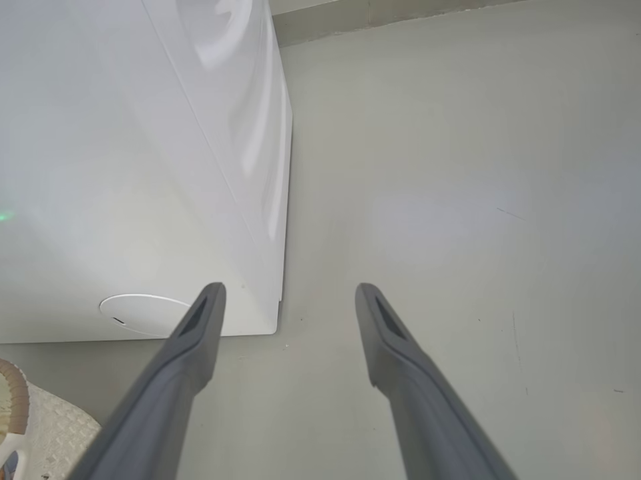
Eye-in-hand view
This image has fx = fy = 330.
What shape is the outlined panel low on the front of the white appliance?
It is an oval.
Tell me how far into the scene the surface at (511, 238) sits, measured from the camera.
~0.385 m
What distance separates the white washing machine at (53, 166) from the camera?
~0.144 m
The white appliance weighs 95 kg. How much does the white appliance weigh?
95 kg
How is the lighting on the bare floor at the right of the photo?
Soft, with faint reflections
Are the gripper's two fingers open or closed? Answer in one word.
Open
